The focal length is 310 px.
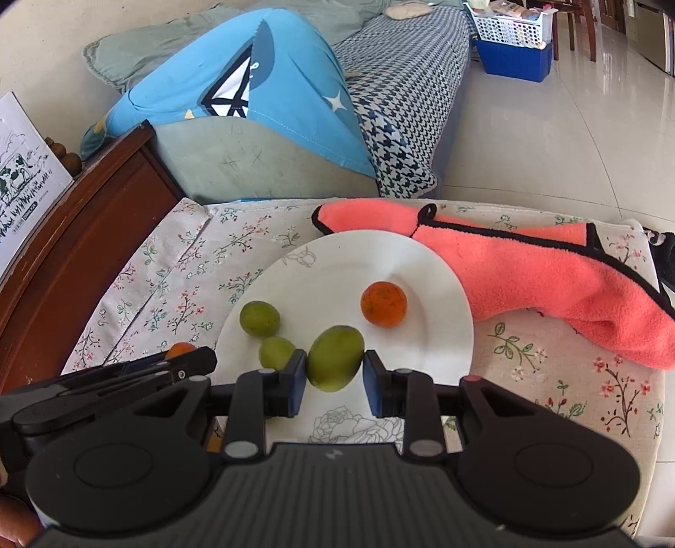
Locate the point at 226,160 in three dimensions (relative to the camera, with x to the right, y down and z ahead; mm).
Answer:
(-142, -166, 382)

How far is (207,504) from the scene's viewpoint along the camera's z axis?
0.040 meters

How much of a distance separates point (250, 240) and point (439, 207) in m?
0.219

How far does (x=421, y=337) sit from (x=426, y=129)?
0.520 m

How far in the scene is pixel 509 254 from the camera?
0.177 m

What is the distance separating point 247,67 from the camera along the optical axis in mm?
252

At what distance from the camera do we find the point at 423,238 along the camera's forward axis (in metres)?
0.233

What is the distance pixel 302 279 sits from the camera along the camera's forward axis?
0.896ft

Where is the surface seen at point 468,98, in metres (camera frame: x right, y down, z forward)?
(0.581, -0.794, 1.087)

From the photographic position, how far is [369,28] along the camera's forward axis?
3.103 feet

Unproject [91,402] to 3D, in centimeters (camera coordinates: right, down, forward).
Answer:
(-10.0, 4.9, 9.5)

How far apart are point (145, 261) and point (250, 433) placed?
0.410 meters

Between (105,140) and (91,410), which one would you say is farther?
(105,140)

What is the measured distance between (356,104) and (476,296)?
0.920 feet

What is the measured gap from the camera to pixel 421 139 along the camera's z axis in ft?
1.804

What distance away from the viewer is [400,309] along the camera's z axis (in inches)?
7.97

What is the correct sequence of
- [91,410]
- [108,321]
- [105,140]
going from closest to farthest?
[91,410] → [108,321] → [105,140]

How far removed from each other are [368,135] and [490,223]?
193 mm

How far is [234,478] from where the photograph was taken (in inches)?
1.85

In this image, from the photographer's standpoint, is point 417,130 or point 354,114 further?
point 417,130

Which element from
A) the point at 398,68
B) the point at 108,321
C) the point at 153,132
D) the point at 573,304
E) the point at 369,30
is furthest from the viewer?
the point at 369,30

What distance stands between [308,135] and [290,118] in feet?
0.088

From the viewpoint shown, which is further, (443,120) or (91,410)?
(443,120)
